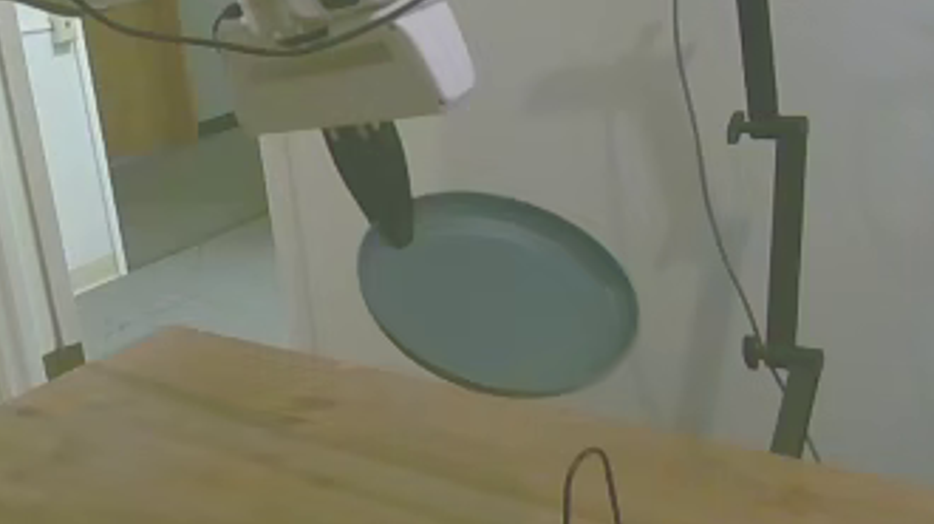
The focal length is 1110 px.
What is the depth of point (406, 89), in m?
0.695
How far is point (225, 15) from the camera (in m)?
0.792
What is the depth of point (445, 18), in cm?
68.5
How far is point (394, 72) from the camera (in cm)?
69.5
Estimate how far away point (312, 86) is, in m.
0.749
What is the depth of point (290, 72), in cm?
76.1
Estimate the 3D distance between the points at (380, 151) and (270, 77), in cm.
9.5
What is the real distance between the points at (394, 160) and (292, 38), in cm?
10.9
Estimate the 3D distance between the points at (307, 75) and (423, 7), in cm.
10.7
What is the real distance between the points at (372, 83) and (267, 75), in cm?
9.8
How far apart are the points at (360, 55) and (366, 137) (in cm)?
6.4
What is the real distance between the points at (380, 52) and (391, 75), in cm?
1.6
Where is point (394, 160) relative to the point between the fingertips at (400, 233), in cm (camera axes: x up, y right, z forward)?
5.1, -0.6, -2.9
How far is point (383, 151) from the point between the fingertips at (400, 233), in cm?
7.1
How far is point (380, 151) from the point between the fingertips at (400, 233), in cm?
7.2
